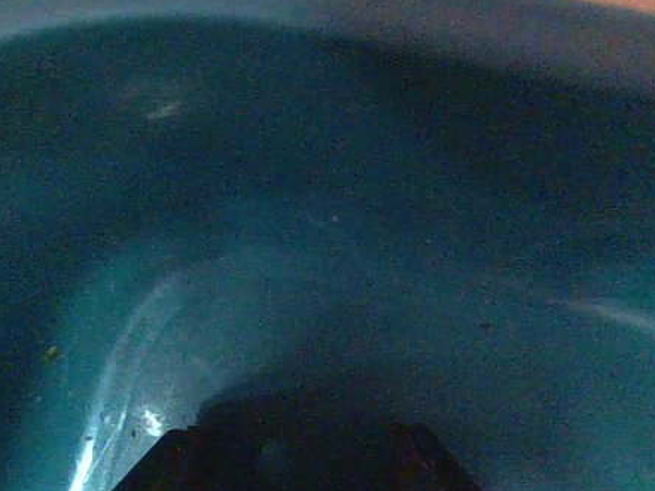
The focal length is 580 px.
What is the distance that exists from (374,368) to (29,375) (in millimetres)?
56

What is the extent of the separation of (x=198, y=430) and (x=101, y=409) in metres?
0.019

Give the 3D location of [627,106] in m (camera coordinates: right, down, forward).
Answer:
(0.050, -0.023, 0.099)

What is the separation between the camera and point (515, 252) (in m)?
0.097

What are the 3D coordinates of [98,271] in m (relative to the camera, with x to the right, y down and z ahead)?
(-0.037, 0.004, 0.092)

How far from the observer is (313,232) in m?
0.098

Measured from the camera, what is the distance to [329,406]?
0.098 meters

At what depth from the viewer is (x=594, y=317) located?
0.318ft

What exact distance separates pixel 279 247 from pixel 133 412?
3.8 centimetres

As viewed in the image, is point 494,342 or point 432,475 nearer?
point 432,475

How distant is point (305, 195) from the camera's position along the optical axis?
95mm

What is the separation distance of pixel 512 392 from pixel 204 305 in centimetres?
5.4

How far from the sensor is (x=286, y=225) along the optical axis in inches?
3.83

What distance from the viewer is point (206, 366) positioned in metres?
0.098

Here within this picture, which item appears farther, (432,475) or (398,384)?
(398,384)

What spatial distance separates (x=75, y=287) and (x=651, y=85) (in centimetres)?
10.1

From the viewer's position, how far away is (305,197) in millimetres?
95

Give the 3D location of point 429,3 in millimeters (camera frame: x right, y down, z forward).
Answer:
(17, -41, 100)

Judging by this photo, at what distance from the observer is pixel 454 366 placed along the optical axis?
0.098 meters

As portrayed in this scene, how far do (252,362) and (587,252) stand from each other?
0.058m

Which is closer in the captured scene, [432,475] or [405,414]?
[432,475]
